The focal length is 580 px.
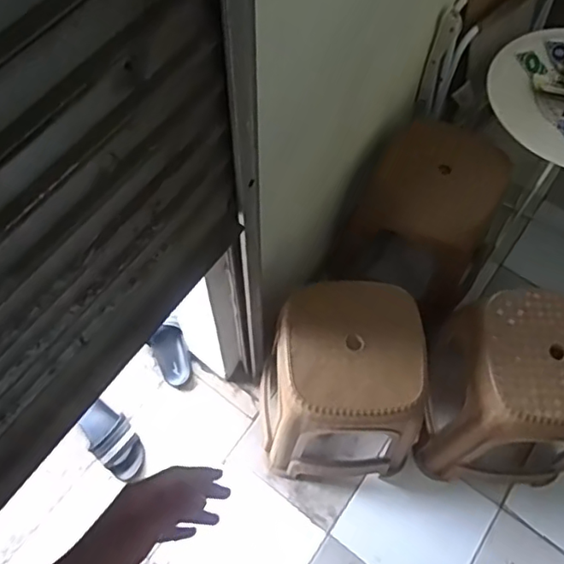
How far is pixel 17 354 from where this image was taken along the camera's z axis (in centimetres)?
57.0

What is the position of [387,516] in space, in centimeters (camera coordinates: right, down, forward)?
(24.9, 55.2, 141.9)

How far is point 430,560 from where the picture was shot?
4.540 ft

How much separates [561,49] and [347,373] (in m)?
0.987

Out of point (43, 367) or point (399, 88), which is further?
point (399, 88)

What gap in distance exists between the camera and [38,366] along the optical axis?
0.614 metres

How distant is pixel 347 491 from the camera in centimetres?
142.7

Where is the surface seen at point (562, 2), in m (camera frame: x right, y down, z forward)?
(0.961, -0.961, 1.962)

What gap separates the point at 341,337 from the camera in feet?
3.772

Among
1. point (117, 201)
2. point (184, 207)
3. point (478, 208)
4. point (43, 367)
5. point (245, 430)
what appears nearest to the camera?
point (117, 201)

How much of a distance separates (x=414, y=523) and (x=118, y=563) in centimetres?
108.1

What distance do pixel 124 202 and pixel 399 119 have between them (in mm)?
1054

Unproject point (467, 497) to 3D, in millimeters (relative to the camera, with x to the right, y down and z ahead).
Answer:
(445, 515, 1441)

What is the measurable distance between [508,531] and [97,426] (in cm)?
100.1

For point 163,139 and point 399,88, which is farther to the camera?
point 399,88

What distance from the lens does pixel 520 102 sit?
53.14 inches

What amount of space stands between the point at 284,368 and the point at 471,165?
0.617 m

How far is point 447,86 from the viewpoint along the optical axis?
1.450m

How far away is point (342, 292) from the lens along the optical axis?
118.8cm

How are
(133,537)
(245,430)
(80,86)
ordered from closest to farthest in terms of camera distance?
1. (80,86)
2. (133,537)
3. (245,430)

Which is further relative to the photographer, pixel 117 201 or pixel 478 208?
pixel 478 208

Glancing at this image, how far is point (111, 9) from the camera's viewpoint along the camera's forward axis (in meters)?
0.415

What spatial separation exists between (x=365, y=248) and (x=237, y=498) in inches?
26.43
